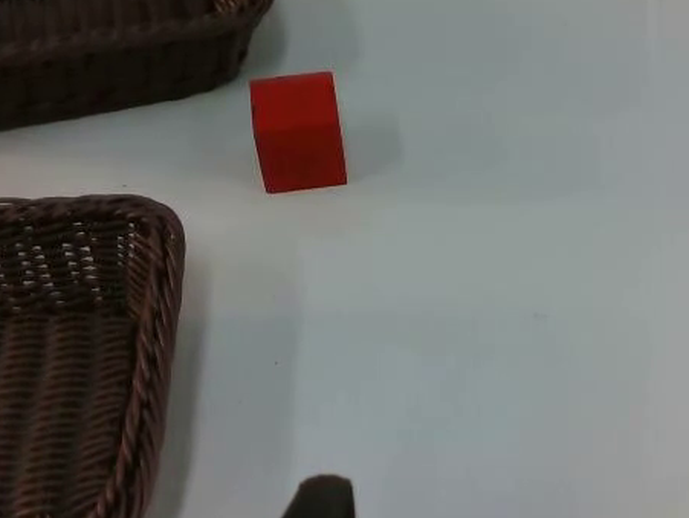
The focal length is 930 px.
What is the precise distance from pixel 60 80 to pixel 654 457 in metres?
0.41

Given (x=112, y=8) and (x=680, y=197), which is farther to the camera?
(x=112, y=8)

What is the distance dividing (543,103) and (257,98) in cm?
18.5

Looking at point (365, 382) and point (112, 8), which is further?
point (112, 8)

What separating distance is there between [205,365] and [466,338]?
13.5cm

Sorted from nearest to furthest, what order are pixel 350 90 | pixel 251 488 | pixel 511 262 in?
pixel 251 488, pixel 511 262, pixel 350 90

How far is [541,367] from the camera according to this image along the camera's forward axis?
461 mm

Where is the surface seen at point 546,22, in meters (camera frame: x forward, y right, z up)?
(0.655, 0.142, 0.167)

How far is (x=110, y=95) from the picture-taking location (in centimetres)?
60.9

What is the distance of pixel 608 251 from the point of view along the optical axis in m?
0.51

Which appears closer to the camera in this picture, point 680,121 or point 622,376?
point 622,376

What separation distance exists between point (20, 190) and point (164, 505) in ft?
0.80

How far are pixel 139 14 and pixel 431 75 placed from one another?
215 millimetres

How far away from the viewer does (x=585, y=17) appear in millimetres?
654

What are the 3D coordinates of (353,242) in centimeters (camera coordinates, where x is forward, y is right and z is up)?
(53.1, 0.5, 1.0)

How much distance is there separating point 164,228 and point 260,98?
12.5 cm

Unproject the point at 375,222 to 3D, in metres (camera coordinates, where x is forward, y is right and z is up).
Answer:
(0.539, 0.018, 0.021)

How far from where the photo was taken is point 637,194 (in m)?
0.54

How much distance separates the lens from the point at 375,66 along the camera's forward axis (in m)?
0.64

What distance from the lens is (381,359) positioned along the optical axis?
0.47m

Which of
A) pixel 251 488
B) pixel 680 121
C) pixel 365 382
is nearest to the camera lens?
pixel 251 488

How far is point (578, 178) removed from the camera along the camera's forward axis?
549mm

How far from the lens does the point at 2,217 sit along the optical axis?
0.48 m
